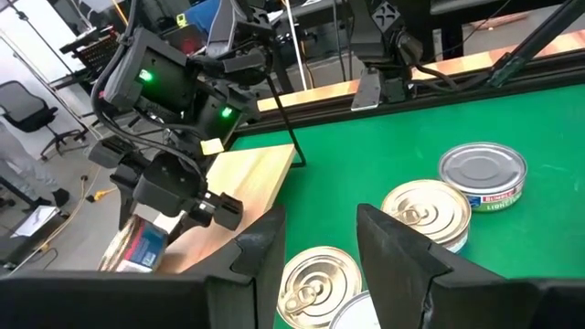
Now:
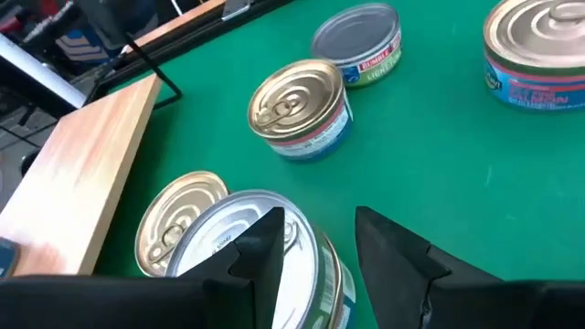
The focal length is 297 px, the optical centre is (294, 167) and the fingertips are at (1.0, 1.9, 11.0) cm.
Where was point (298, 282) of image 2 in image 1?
out of view
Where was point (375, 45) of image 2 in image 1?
[500, 184]
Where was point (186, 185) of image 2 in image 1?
[320, 255]
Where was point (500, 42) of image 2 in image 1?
out of view
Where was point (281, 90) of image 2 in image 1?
[411, 200]
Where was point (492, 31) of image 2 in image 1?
out of view
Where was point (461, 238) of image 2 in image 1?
out of view
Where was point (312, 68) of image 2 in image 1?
[442, 190]
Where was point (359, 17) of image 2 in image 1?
[487, 153]
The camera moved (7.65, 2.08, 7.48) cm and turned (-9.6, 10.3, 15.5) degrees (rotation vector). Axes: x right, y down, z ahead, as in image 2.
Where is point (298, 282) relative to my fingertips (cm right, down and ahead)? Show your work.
Same point in image 1: out of view, so can't triangulate
Estimated depth ≈ 12.8 cm
Right of the camera = (x - centre x) * depth / focal length = (298 - 294) * 12.8 / 297 = 0.2 cm
Down from the camera = (y - centre y) * depth / focal length = (282 - 167) * 12.8 / 297 = 5.0 cm
Offset = (right, down, depth) - fingertips = (0.2, 5.0, 12.8) - (1.0, 1.9, 11.0) = (-0.8, 3.1, 1.8) cm
Would the fingertips close on that exact spot? no
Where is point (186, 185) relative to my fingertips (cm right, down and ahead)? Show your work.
Same point in image 1: (320, 255)
Lens distortion: small
With the camera's turn undone = (320, 255) rotated by (9.6, -10.3, -15.5) degrees = (282, 200)
Shift in x = 282 - 186 = 96 px
Pixels from centre = 282 - 294 = -12 px
Depth = (focal length * move right - pixels from centre * move ahead) / shift = (297 * 7.65 - (-12) * 7.48) / 96 = (2272.05 - (-89.76)) / 96 = 2361.81 / 96 = 24.6 cm
Right of the camera = (x - centre x) * depth / focal length = (186 - 294) * 24.6 / 297 = -8.9 cm
Down from the camera = (y - centre y) * depth / focal length = (185 - 167) * 24.6 / 297 = 1.5 cm
Offset = (right, down, depth) - fingertips = (-8.9, 1.5, 24.6) - (1.0, 1.9, 11.0) = (-9.9, -0.4, 13.6) cm
Would the fingertips close on that exact spot? no
